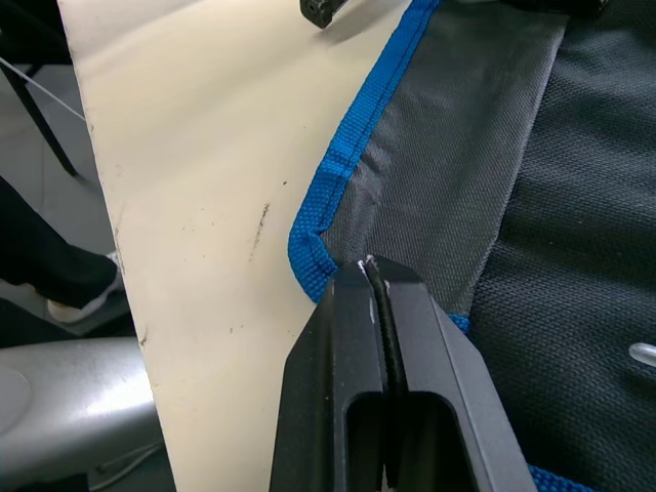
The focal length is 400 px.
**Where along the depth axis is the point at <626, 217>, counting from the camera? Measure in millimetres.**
96 millimetres

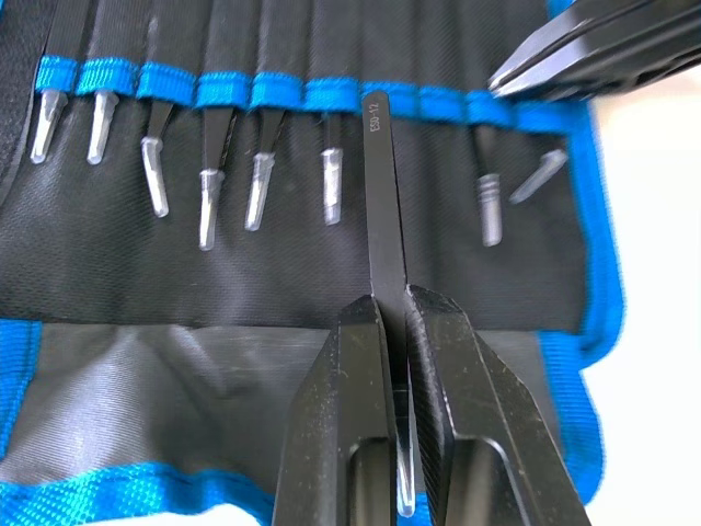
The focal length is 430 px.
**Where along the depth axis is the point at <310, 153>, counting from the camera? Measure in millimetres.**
140 millimetres

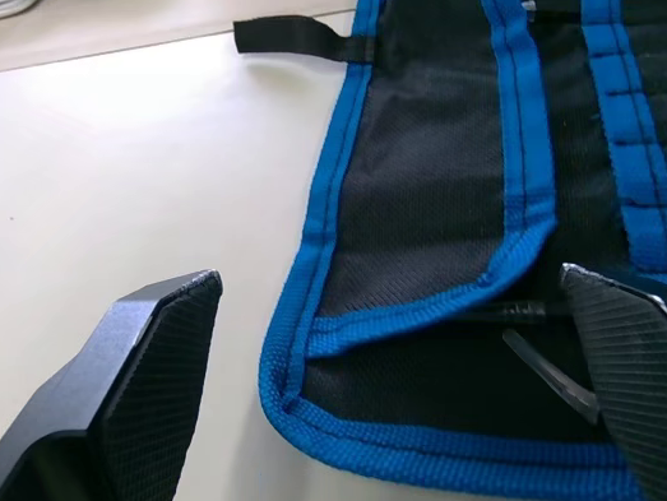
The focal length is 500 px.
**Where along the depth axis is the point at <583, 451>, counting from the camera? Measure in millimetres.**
93 millimetres

